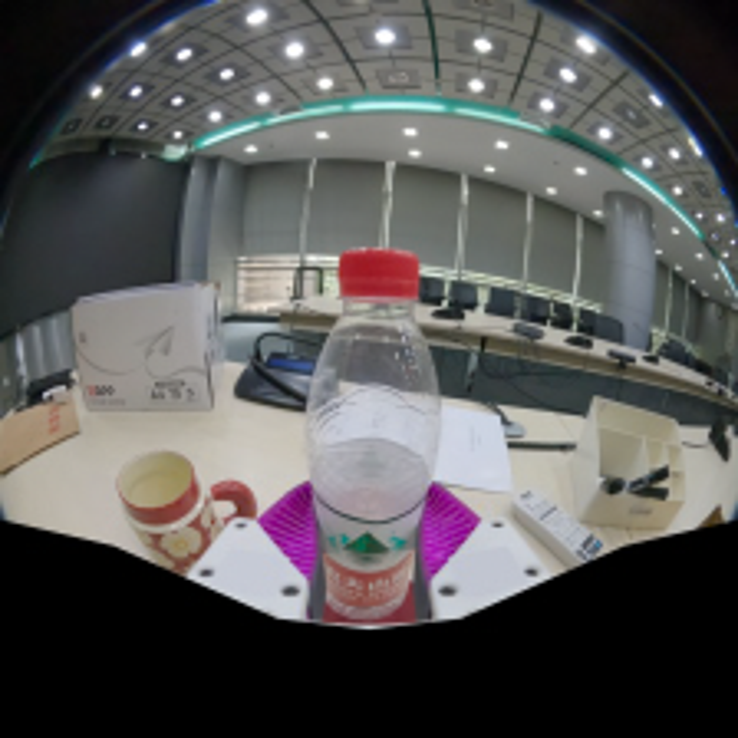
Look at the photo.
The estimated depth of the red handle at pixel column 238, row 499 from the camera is 22 centimeters.
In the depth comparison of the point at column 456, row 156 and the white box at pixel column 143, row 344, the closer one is the white box at pixel column 143, row 344.
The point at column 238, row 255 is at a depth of 465 centimeters.
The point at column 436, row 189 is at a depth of 430 centimeters.
